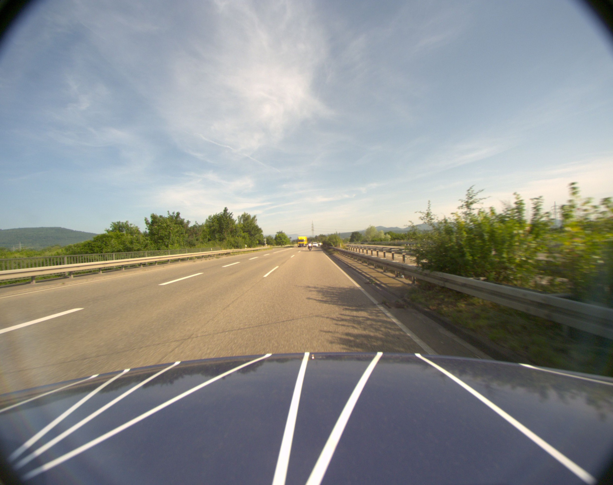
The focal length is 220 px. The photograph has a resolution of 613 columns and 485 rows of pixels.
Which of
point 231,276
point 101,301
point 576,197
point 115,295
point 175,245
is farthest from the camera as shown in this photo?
point 175,245

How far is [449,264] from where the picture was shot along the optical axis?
15.4 ft

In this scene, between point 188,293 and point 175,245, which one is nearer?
point 188,293

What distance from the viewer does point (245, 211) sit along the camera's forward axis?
6398cm

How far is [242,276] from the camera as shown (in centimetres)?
1089

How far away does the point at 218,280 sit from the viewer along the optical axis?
32.1 feet

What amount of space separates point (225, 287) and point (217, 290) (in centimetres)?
41

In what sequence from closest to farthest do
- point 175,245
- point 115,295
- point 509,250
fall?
1. point 509,250
2. point 115,295
3. point 175,245

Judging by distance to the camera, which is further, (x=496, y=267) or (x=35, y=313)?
(x=35, y=313)

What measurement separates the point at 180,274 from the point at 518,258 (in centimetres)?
1335

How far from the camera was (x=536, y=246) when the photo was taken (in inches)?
143

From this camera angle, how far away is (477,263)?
156 inches

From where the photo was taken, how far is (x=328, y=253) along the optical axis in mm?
25982

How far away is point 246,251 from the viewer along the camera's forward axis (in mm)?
35203

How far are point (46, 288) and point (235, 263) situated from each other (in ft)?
32.0

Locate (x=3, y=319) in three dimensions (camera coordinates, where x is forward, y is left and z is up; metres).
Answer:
(5.15, 7.27, -1.77)

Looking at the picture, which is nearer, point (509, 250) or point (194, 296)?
point (509, 250)

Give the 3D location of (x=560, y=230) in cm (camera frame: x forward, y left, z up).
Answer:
(294, -345, 19)

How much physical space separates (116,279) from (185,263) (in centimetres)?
684

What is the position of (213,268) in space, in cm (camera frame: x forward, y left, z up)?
(1414, 616, -157)

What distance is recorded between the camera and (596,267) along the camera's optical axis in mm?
2557

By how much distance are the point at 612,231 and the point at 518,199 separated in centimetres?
153

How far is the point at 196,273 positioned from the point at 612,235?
1389cm
